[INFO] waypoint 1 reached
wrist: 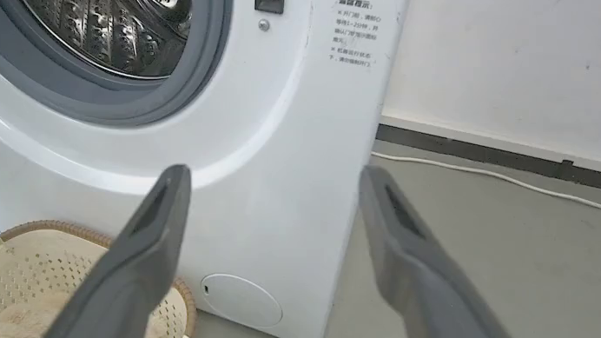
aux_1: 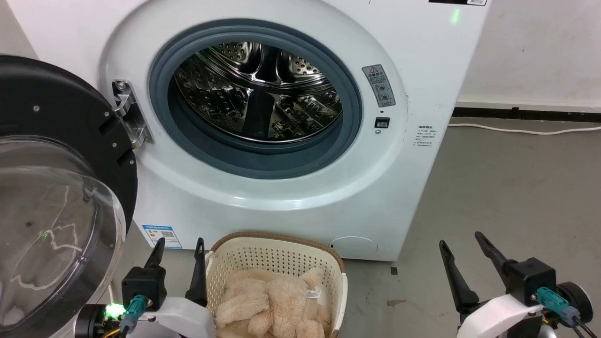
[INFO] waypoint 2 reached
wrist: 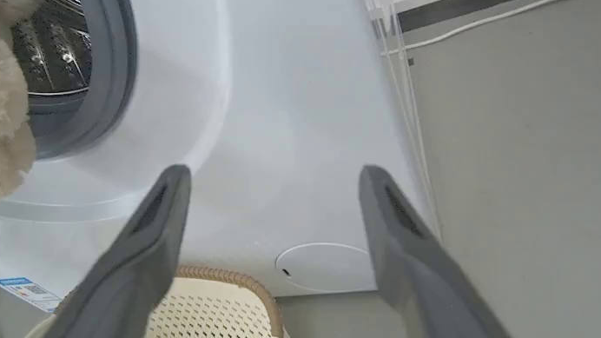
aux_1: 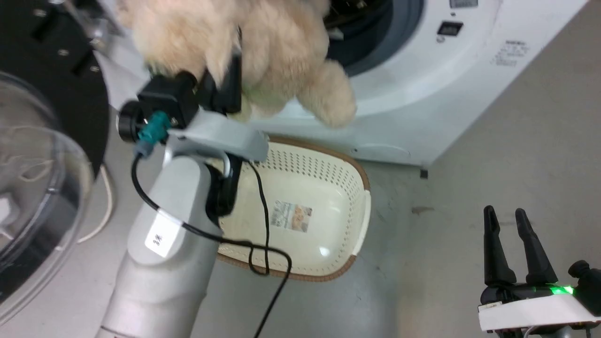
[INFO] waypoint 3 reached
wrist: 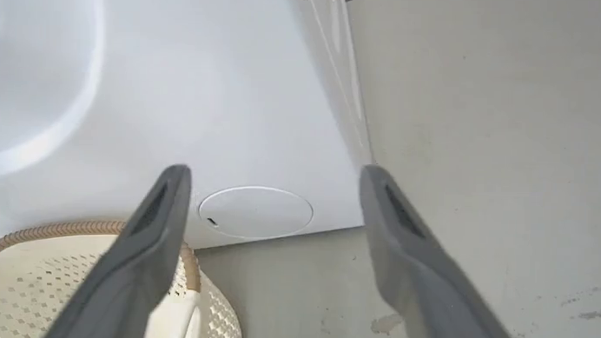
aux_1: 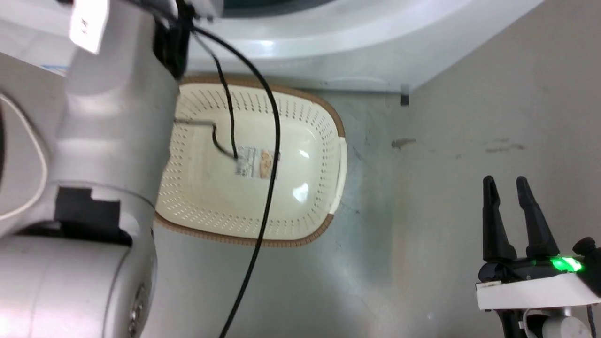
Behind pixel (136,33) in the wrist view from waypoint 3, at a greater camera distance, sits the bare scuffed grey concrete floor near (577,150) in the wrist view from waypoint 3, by 8.9 inches.
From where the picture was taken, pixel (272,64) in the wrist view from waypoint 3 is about 10.2 inches away.
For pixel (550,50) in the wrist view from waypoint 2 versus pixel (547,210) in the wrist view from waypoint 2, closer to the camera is pixel (547,210) in the wrist view from waypoint 2.
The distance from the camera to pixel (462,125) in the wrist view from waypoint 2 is 25.4 inches.
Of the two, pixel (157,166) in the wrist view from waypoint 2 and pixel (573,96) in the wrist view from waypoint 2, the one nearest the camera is pixel (157,166) in the wrist view from waypoint 2.
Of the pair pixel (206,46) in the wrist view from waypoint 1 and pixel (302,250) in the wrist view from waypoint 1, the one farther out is pixel (302,250) in the wrist view from waypoint 1.
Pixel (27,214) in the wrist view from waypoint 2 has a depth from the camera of 17.2 inches.
